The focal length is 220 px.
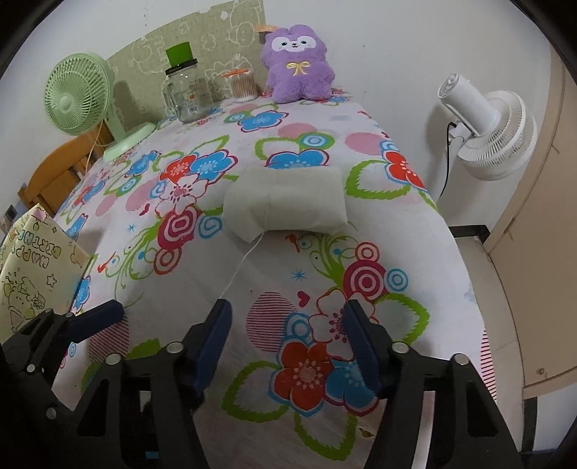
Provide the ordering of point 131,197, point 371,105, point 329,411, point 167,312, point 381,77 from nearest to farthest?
point 329,411 → point 167,312 → point 131,197 → point 381,77 → point 371,105

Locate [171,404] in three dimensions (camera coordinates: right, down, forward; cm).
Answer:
(-3.4, 4.7, 4.7)

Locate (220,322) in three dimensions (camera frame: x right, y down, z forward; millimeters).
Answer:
(-31, 36, 98)

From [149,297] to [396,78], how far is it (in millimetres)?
684

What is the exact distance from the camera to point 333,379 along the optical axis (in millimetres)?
102

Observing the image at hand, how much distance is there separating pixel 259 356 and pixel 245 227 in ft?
0.283

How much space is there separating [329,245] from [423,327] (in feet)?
0.281

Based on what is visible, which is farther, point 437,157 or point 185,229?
point 437,157

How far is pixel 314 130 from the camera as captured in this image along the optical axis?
27.3 cm

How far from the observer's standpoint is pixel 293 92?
0.349 meters

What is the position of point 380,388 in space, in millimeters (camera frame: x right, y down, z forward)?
(30, 45, 56)

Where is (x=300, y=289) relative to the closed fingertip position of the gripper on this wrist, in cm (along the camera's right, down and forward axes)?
(0.8, -1.0, 0.9)

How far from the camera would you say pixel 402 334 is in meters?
0.110

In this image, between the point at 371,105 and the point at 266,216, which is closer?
the point at 266,216

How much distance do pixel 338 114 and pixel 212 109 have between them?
28.6 cm

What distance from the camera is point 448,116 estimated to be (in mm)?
463

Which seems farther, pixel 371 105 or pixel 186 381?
pixel 371 105

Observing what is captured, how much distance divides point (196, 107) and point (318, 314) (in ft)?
1.512

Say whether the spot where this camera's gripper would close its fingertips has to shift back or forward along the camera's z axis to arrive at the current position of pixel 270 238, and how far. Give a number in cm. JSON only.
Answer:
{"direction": "forward", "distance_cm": 3.7}

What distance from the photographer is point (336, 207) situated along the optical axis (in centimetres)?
14.9

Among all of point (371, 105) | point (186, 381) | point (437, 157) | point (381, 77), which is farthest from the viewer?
point (437, 157)

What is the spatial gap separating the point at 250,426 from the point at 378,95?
68.2 cm

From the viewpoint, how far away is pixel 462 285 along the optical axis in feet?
0.388

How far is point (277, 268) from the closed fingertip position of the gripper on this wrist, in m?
0.031

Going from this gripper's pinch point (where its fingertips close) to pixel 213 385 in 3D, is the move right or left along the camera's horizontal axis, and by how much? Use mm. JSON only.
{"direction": "left", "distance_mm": 44}

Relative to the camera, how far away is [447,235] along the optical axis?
14.5 centimetres

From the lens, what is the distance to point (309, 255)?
152 millimetres
